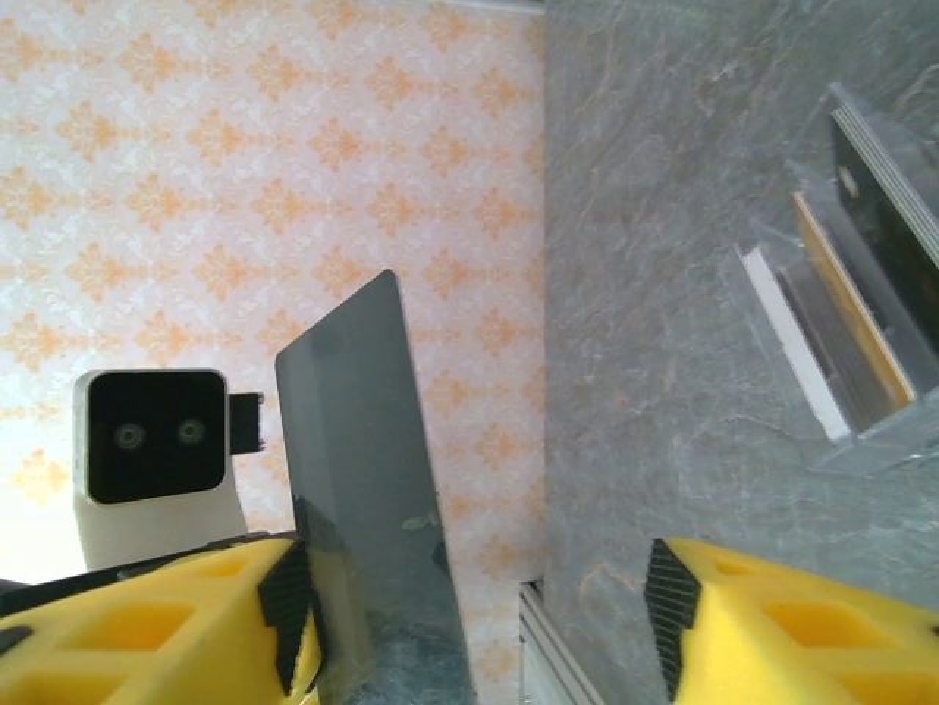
Which horizontal and vertical shift centers the end effector on the thin credit card near (360, 472) in meters?
Answer: left: 0.02 and up: 0.01
